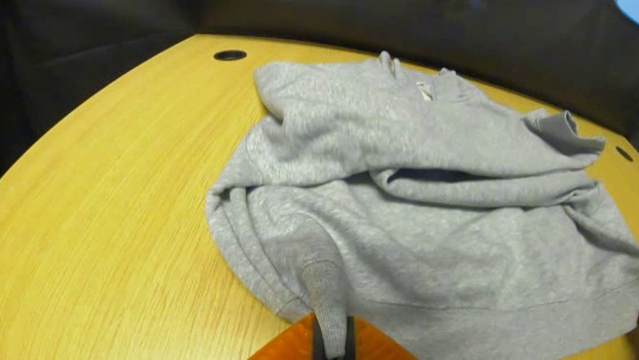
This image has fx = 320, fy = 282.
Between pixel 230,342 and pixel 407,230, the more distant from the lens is pixel 407,230.
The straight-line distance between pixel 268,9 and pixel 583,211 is 57.3 centimetres.
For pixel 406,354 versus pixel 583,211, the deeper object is pixel 583,211.
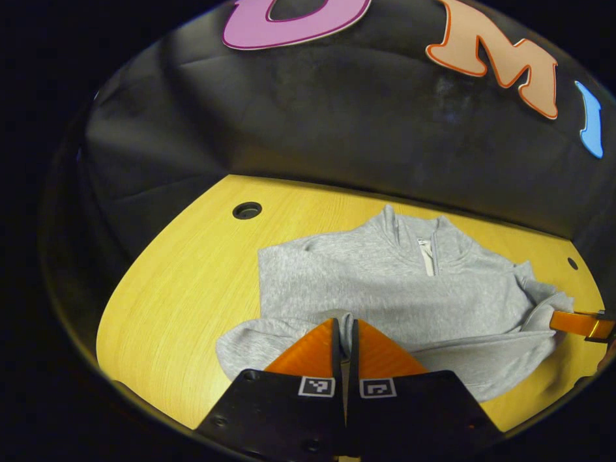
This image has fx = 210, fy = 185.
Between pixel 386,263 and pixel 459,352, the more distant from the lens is pixel 386,263.
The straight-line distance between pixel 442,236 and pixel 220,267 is 30.1 centimetres.
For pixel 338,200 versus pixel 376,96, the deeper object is pixel 338,200.
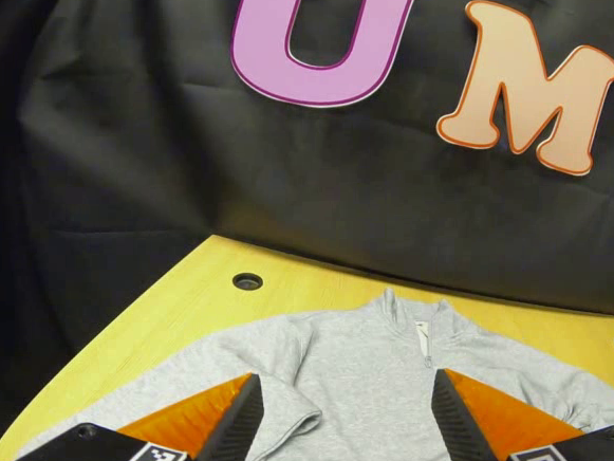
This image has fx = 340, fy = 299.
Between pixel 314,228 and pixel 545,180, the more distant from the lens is pixel 314,228.
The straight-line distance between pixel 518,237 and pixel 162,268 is 70.6 centimetres.
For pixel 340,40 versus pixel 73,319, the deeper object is pixel 73,319.
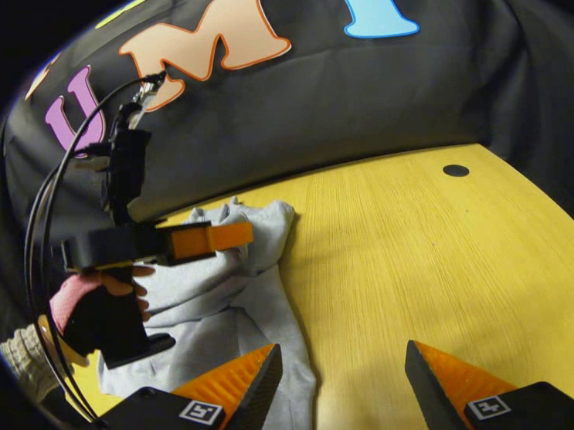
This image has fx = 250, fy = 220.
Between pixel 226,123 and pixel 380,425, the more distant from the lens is pixel 226,123.
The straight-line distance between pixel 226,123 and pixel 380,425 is 63.4 centimetres.
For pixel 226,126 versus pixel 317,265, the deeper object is pixel 226,126.
